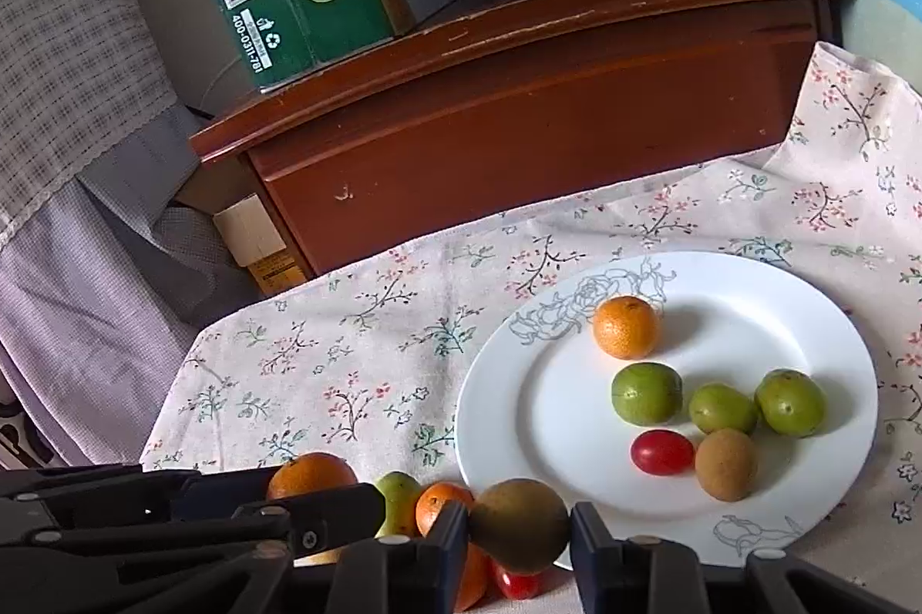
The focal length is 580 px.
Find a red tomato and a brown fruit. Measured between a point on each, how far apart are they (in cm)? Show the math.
Red tomato: at (661, 451), depth ≈ 22.8 cm
Brown fruit: at (725, 461), depth ≈ 20.9 cm
Offset across the image ≈ 2.1 cm
Depth offset = 22.8 − 20.9 = 1.9 cm
Total distance = √(offset across the image² + depth offset²) = √(2.1² + 1.9²) = 2.8 cm
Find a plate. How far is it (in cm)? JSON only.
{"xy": [537, 413], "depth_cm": 28.2}
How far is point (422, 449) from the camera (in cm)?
29.5
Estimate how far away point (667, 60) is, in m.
0.328
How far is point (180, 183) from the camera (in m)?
0.545
